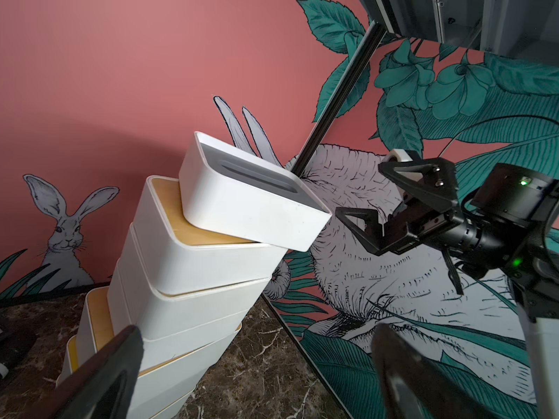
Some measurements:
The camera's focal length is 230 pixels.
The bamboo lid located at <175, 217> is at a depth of 9.0 inches.
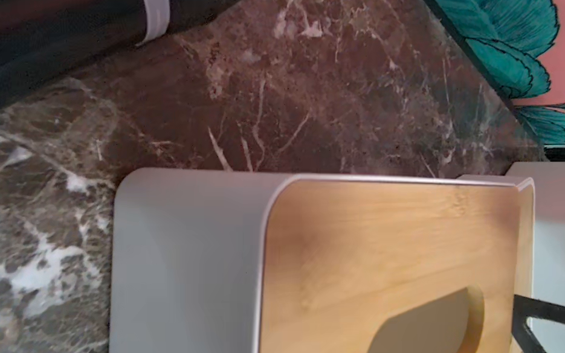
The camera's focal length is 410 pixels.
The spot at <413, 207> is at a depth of 6.1 inches.
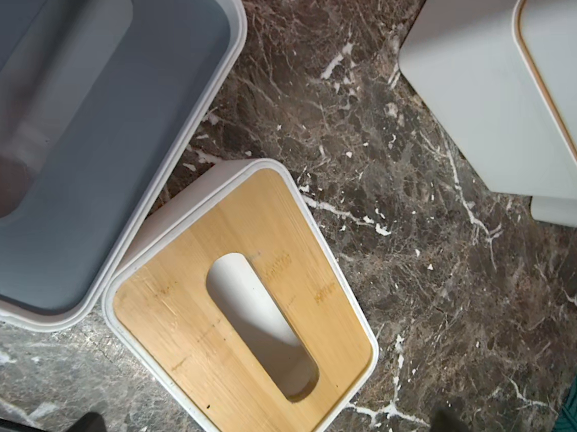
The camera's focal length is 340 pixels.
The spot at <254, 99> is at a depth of 9.9 inches.
